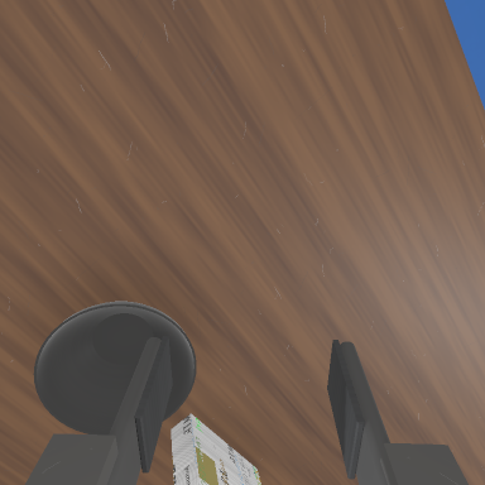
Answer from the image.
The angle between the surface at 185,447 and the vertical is 0°.
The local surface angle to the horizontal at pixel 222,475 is 90°.
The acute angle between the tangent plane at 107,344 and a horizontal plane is 0°.
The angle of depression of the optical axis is 68°.
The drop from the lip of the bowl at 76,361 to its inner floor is 0.034m.
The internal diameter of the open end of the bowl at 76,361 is 0.079m.
